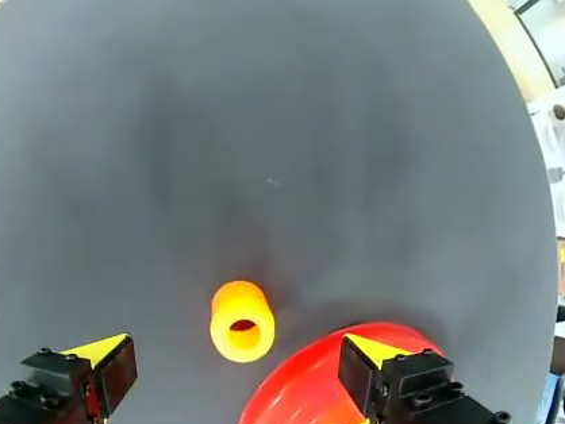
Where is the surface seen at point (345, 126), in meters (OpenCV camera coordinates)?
(0.043, -0.058, 0.185)

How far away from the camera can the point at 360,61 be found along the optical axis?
19.5cm

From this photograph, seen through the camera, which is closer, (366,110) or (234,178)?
(234,178)

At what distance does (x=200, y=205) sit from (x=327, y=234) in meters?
0.078

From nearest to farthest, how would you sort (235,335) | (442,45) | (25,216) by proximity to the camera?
(235,335) < (25,216) < (442,45)

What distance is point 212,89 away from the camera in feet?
0.564

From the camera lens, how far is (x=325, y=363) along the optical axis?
5.79 inches

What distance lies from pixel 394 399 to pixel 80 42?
0.940 ft

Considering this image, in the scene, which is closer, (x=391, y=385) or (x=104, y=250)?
(x=391, y=385)

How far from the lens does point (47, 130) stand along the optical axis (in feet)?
0.485

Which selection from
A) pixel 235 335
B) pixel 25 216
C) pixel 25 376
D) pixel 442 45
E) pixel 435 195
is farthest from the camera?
pixel 442 45

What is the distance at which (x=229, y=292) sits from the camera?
14.2 cm

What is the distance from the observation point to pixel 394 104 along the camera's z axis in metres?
0.195

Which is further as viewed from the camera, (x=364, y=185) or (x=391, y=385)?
(x=364, y=185)

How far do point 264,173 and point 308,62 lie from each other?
0.092 metres

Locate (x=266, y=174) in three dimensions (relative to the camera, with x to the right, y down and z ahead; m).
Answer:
(-0.009, -0.022, 0.172)

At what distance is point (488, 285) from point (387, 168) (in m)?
0.143

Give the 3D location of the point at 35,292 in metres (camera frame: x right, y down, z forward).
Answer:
(-0.167, 0.051, 0.135)

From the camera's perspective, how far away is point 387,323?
17.6cm

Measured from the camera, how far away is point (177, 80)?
16.8 cm

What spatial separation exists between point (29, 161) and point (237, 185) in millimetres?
156

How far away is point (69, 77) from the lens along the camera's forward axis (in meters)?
0.154

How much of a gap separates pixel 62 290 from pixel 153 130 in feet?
0.399
